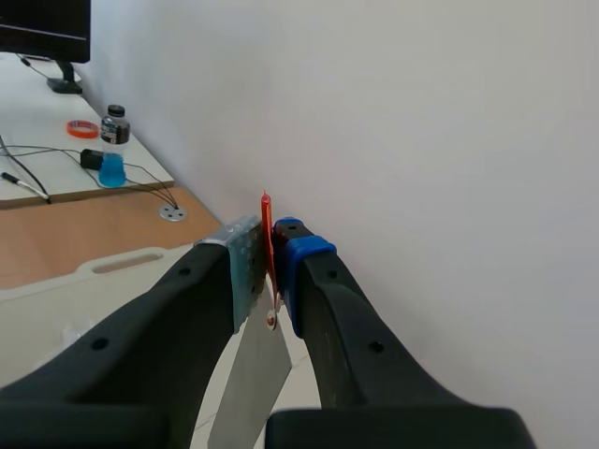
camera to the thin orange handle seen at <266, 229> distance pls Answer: 12.5 cm
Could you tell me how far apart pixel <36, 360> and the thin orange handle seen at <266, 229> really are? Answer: 41.6 cm
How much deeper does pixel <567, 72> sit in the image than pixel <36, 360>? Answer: 6.9 cm
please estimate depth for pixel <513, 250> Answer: 55.1 cm
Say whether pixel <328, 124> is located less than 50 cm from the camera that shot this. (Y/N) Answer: N
